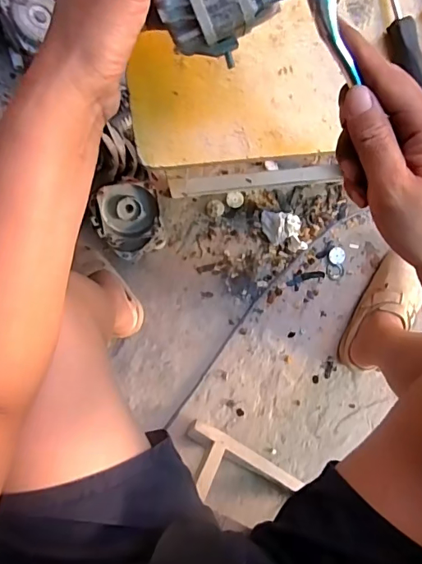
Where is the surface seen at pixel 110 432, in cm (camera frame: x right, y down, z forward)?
(-8.5, 13.1, 41.2)

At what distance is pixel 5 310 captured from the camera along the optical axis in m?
0.280

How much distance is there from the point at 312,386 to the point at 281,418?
0.265ft

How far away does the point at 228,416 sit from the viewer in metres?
0.837

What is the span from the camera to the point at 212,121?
0.374 metres

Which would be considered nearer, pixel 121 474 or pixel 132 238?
pixel 121 474

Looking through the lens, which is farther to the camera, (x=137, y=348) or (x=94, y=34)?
(x=137, y=348)

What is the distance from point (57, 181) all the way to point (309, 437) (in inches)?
28.19

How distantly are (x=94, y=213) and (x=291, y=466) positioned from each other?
0.559 metres

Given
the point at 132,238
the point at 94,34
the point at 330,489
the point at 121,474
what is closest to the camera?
the point at 94,34

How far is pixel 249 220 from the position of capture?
0.807 m

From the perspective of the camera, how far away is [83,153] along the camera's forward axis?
286 mm

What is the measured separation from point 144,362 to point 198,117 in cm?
54.1

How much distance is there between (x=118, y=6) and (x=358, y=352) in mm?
682

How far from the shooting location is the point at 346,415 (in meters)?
0.843

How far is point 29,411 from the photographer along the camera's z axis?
1.105 feet

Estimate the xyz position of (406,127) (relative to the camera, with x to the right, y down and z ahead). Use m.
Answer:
(0.110, -0.087, 0.247)

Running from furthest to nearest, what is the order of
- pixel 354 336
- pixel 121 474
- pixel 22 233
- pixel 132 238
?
pixel 354 336 > pixel 132 238 > pixel 121 474 > pixel 22 233

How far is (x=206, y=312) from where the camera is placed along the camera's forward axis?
81.9cm

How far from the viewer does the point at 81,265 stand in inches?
29.08

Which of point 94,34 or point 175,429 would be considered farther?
point 175,429

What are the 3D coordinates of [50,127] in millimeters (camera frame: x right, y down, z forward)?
(-88, -85, 264)

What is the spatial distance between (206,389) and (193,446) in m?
0.101
